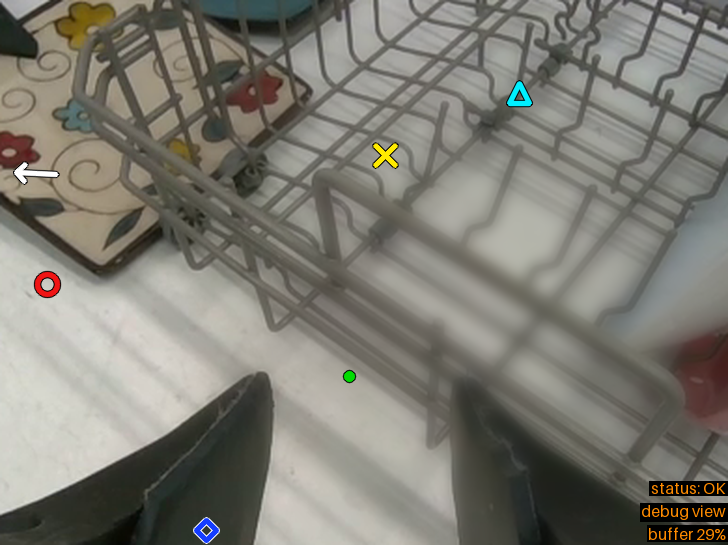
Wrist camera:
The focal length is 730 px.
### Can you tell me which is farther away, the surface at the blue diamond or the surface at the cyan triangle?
The surface at the cyan triangle.

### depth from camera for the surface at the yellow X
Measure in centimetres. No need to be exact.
Approximately 52 centimeters.

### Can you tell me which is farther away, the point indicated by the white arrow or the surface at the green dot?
The point indicated by the white arrow.

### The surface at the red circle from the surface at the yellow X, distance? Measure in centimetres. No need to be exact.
Approximately 24 centimeters.

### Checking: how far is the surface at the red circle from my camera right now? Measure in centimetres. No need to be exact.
Approximately 47 centimeters.

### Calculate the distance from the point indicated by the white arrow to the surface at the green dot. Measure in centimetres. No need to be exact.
Approximately 27 centimeters.

